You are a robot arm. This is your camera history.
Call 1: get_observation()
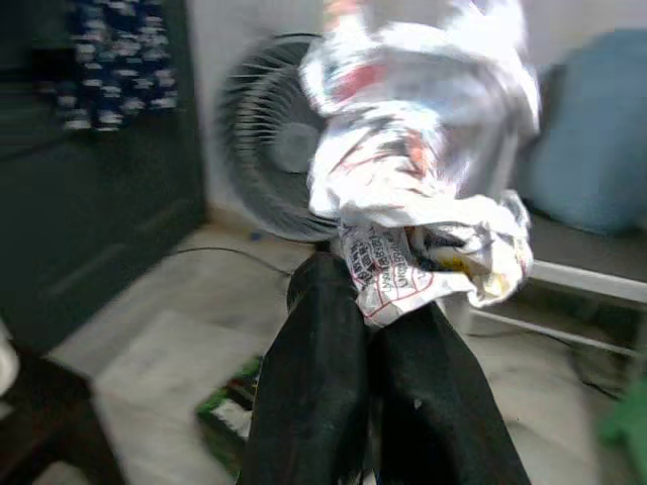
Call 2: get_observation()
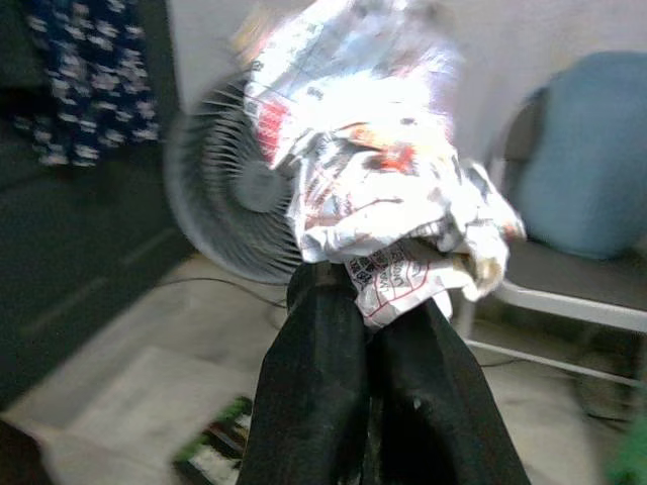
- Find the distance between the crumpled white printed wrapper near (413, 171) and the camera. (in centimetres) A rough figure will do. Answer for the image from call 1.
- 7 centimetres
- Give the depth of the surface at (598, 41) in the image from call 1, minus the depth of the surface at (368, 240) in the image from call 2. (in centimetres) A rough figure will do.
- 85 centimetres
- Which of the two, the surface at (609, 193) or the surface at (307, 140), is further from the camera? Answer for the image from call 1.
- The surface at (609, 193)
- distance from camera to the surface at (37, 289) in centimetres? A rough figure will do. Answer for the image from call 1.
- 93 centimetres
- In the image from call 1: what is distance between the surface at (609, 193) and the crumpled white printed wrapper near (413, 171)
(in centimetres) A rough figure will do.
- 104 centimetres
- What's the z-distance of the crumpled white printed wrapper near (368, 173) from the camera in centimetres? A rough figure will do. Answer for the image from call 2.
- 7 centimetres
